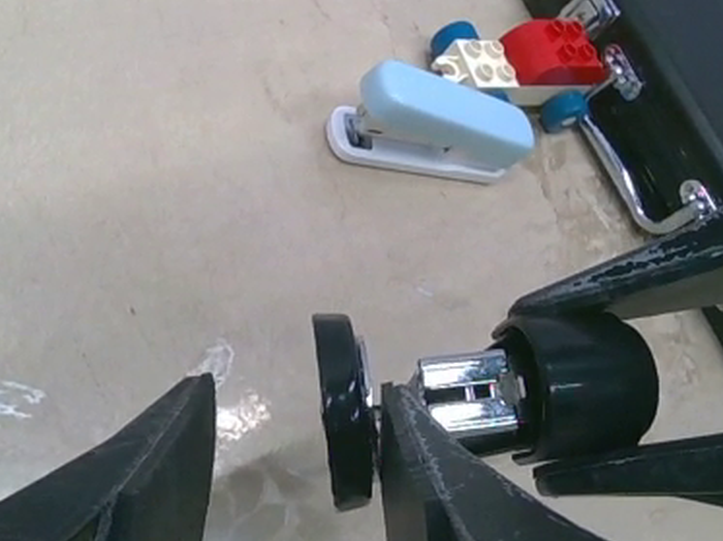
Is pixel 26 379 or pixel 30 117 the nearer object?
pixel 26 379

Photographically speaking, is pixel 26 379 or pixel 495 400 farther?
pixel 26 379

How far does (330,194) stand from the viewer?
1.179ft

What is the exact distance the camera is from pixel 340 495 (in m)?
0.145

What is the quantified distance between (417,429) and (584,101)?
0.381m

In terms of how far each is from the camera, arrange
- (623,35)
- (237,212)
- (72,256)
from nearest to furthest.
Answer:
(72,256) < (237,212) < (623,35)

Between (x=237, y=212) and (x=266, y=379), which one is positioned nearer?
(x=266, y=379)

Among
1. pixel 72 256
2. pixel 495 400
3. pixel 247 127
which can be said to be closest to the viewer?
pixel 495 400

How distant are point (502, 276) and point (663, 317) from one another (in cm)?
11.7

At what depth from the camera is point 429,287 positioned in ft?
1.197

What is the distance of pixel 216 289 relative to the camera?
309 millimetres

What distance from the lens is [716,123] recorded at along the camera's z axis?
17.29 inches

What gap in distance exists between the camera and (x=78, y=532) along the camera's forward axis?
76 millimetres

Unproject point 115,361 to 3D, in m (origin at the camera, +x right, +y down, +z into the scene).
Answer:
(-0.091, 0.034, 0.276)

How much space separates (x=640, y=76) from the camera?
1.481ft

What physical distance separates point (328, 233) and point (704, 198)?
0.754 feet

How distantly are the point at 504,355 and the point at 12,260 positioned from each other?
0.668ft

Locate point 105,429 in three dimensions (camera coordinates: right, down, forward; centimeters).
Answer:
(-9.1, 5.6, 26.4)

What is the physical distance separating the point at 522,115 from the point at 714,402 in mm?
198

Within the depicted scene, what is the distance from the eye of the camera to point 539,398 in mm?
137

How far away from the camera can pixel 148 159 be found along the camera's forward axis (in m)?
0.319

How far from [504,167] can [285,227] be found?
0.435 ft

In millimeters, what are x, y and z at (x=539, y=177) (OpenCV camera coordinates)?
(103, -54, 441)
